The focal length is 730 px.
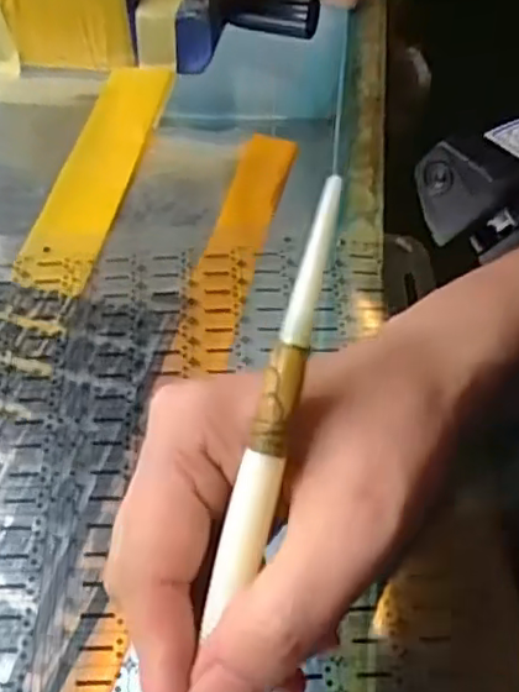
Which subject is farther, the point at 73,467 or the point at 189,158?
the point at 189,158

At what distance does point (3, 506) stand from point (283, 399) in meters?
0.116

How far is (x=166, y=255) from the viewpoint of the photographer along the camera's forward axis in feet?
1.008

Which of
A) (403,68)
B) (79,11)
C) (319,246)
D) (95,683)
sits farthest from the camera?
(403,68)

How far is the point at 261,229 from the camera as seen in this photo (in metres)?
0.320

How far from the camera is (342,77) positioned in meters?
0.415

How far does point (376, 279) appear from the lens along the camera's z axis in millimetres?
306

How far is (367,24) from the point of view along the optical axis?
1.471 ft

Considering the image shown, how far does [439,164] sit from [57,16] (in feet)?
0.793

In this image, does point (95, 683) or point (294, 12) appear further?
point (294, 12)

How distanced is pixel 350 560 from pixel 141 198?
227 mm

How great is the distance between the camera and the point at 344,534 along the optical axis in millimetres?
156

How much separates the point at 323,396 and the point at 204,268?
0.135m

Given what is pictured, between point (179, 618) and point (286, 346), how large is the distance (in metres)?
0.068

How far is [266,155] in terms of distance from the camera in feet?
1.152

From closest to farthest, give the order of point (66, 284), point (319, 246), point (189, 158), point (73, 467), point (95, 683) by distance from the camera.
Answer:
point (319, 246), point (95, 683), point (73, 467), point (66, 284), point (189, 158)

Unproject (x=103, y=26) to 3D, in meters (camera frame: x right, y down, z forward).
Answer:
(-0.081, -0.160, 0.402)

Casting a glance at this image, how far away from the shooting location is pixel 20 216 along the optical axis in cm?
32.8

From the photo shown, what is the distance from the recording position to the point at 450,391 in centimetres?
19.2

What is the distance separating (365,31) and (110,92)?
149mm

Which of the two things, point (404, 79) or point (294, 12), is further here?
point (404, 79)

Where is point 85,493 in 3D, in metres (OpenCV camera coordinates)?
(-0.057, 0.048, 0.233)

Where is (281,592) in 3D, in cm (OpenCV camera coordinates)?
(0.5, 5.3, 15.3)
